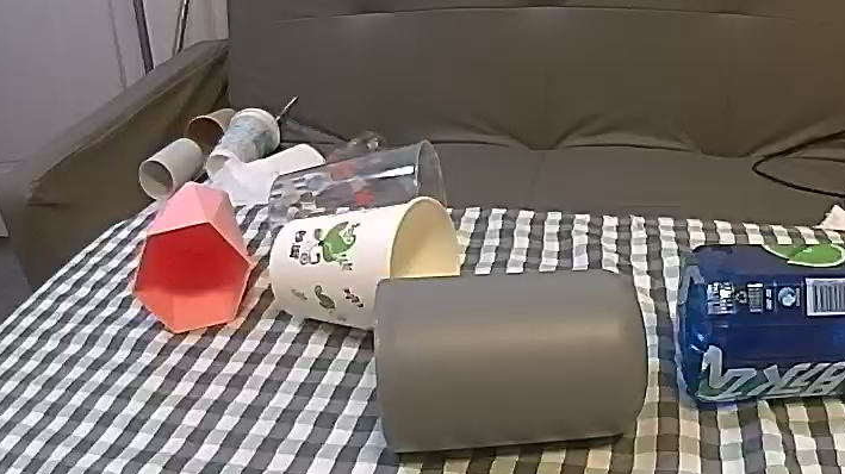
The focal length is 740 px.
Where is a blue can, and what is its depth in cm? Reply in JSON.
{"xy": [796, 318], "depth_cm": 29.2}
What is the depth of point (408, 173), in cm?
40.1
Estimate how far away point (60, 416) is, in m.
0.319
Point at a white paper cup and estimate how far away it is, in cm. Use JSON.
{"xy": [325, 260], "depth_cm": 34.9}
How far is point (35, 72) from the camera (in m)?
1.394
